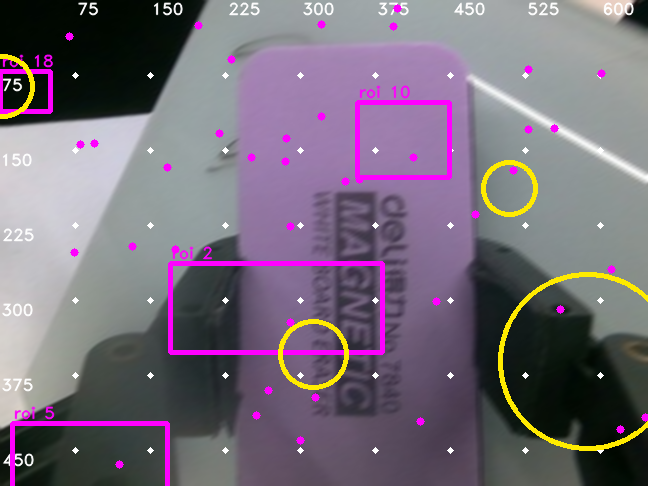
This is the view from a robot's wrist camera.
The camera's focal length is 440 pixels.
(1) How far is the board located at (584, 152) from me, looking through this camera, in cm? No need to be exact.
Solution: 11 centimeters
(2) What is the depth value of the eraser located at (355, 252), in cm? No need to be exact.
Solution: 9 centimeters
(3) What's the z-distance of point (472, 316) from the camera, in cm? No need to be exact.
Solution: 9 centimeters
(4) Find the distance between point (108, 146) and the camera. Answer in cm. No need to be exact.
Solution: 45 centimeters
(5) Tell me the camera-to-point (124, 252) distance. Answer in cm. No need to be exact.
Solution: 20 centimeters
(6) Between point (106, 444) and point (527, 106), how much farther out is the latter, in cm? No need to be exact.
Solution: 7 centimeters
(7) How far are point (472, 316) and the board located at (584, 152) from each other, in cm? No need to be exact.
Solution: 6 centimeters
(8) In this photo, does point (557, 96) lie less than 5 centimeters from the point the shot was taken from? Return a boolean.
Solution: false
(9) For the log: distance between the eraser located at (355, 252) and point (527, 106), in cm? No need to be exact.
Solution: 7 centimeters
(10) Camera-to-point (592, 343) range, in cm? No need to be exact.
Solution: 7 centimeters
